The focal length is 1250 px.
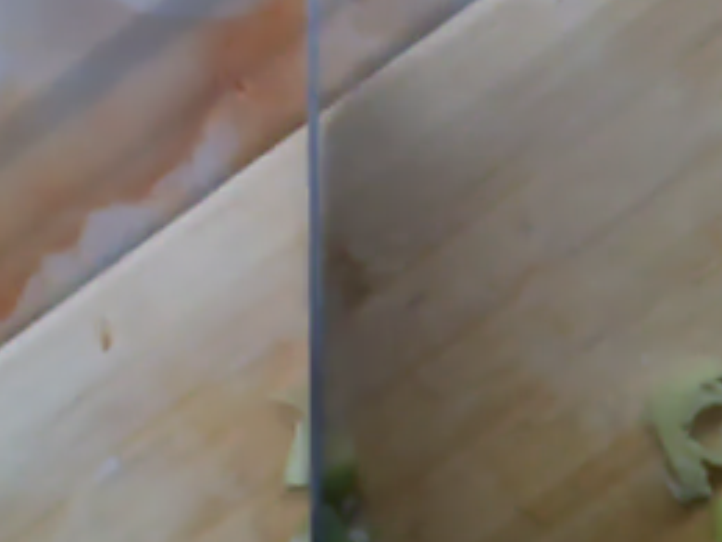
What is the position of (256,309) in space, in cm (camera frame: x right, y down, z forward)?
(-2.3, 0.8, 27.3)

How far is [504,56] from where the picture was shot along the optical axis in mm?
273

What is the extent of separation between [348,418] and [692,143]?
0.318 ft

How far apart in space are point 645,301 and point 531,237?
29 mm

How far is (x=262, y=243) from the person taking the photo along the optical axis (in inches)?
10.73

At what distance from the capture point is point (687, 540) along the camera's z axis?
281mm

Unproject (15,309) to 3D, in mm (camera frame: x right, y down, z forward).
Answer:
(-79, 9, 287)

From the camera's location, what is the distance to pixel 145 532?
274 millimetres

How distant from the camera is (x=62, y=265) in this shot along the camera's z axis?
287 millimetres

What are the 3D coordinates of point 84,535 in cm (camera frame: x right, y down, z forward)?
(-6.0, 5.7, 27.3)

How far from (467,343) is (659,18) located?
8.3cm

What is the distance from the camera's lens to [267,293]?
273 mm

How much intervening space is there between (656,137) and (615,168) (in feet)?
0.037

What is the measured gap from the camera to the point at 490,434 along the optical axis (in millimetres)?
278

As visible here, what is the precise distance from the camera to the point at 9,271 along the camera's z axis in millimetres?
287

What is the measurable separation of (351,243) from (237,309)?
1.13 inches

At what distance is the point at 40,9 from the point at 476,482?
145 millimetres

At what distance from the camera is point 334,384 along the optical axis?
0.275 meters
